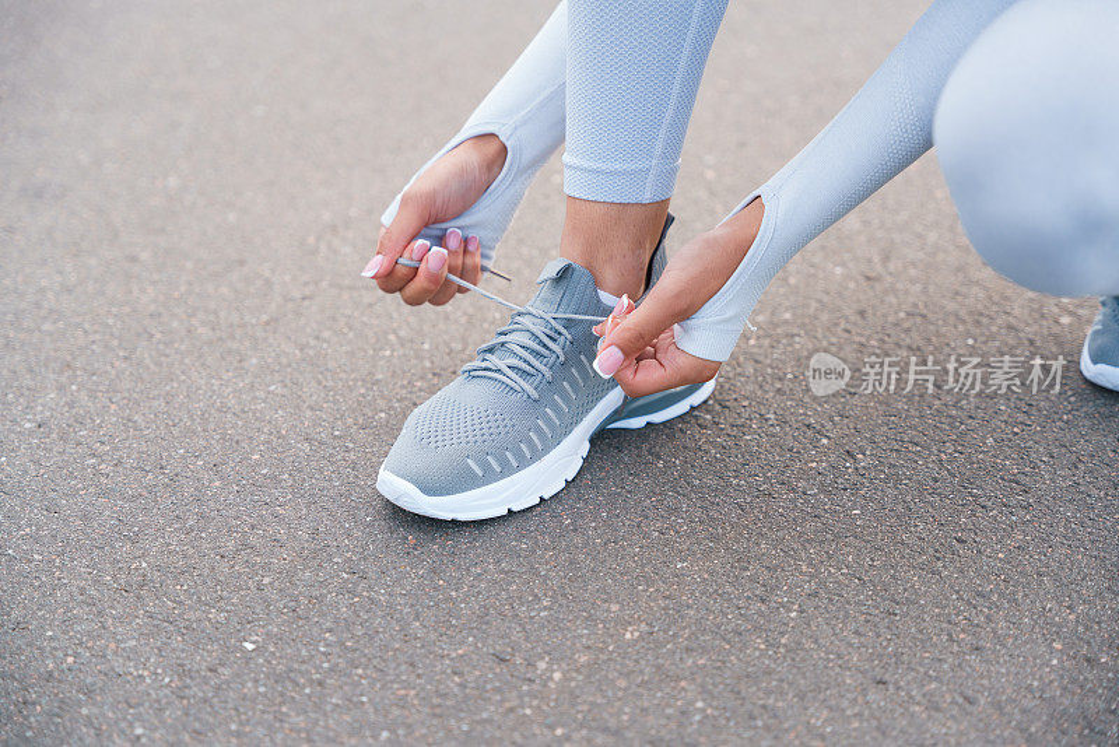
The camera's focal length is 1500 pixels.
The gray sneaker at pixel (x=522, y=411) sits 1.03 m from the camera.
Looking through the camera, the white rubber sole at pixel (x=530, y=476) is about 1.02 m away.
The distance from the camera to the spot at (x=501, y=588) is 0.95 m.
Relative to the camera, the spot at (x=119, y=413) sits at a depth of 1.13 m.
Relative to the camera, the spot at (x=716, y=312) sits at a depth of 0.99 m.
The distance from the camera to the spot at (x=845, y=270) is 1.31 m.
